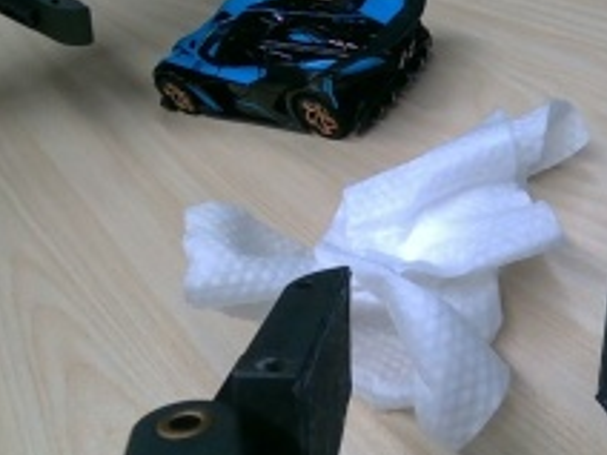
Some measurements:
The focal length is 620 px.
Can you tell me which is farther away, the wipe near x=413, y=261 or the spot at x=545, y=35?
A. the spot at x=545, y=35
B. the wipe near x=413, y=261
A. the spot at x=545, y=35
Of the spot at x=250, y=175 and the spot at x=44, y=115, which sits deeper in the scene?
A. the spot at x=250, y=175
B. the spot at x=44, y=115
B. the spot at x=44, y=115
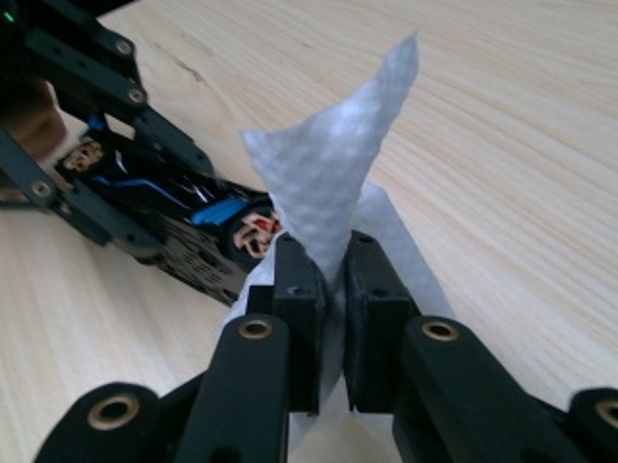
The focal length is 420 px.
Can you tell me which is farther away, the white wipe near x=337, y=163 or the car near x=184, y=205?
A. the white wipe
B. the car
B. the car
Of the spot at x=564, y=332 and the spot at x=613, y=130, which sits deeper in the scene?
A. the spot at x=564, y=332
B. the spot at x=613, y=130
B. the spot at x=613, y=130
